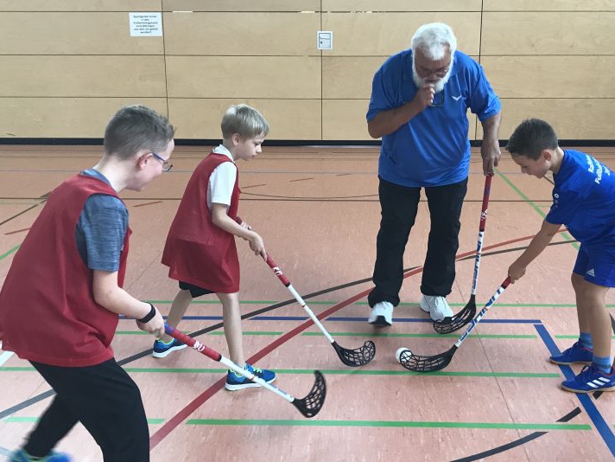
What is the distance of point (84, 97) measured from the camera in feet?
28.7

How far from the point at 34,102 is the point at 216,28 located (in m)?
2.82

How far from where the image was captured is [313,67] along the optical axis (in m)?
8.56

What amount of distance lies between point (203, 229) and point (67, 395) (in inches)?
39.4

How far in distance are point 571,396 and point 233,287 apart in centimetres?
152

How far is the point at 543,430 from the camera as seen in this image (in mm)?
2377

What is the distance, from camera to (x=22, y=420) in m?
2.45

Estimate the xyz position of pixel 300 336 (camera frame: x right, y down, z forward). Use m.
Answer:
(-0.04, 0.54, 3.19)

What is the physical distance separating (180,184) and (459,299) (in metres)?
3.81

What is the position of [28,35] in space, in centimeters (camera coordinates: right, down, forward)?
(-385, -271, 857)

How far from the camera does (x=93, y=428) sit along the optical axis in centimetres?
176

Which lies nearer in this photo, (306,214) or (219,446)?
(219,446)

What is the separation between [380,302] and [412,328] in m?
0.22

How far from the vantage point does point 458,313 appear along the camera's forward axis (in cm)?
329

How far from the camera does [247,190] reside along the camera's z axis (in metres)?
6.29

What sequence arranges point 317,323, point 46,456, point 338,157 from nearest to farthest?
1. point 46,456
2. point 317,323
3. point 338,157

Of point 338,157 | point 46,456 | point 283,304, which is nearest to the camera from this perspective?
point 46,456

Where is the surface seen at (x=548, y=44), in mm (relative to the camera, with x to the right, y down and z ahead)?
(3253, -2517, 8292)

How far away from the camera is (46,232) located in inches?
63.3

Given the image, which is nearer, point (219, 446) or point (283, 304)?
point (219, 446)

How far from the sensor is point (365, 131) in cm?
880

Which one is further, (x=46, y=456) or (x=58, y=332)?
(x=46, y=456)

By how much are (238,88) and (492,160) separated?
610 cm
